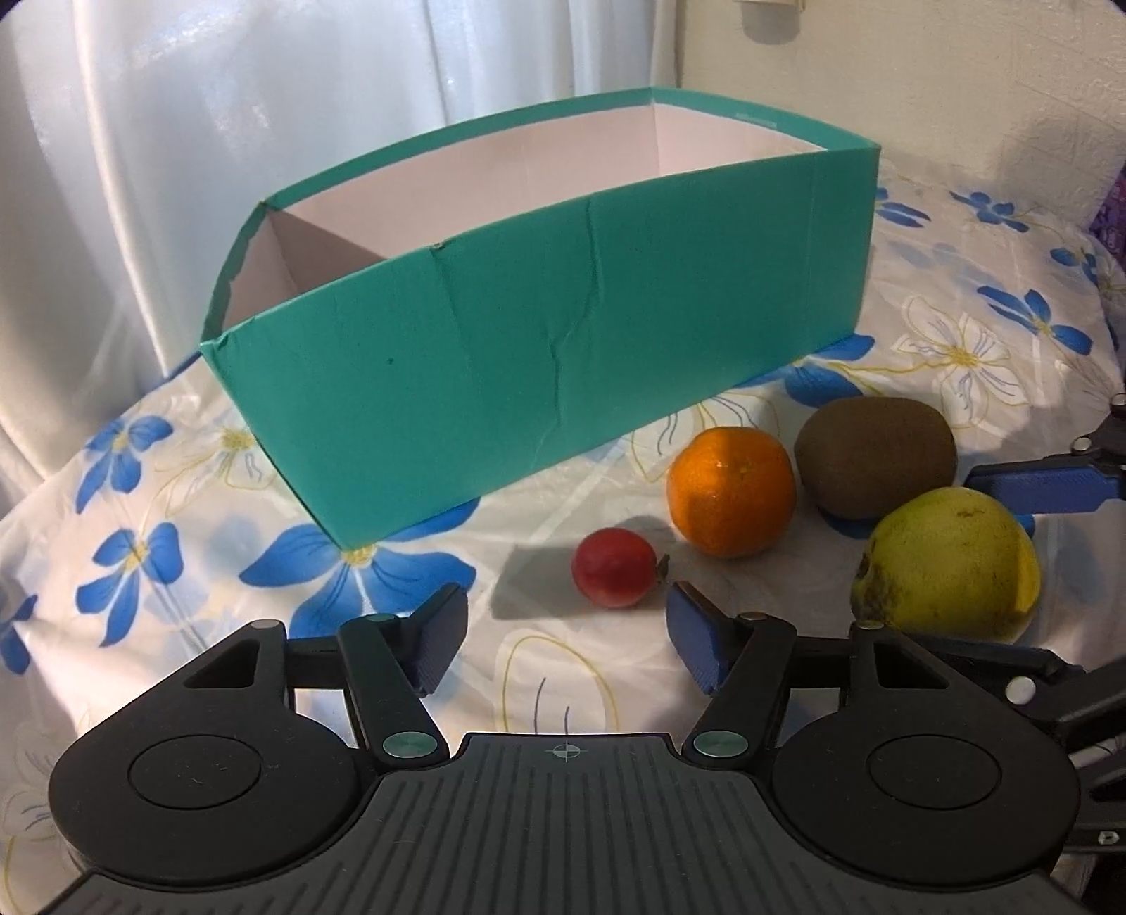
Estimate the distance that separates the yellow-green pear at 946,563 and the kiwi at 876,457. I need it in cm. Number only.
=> 5.8
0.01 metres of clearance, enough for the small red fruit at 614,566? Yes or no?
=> no
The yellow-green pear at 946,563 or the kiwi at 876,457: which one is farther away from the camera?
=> kiwi
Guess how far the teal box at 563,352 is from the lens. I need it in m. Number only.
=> 0.180
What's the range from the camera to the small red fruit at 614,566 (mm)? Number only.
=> 163
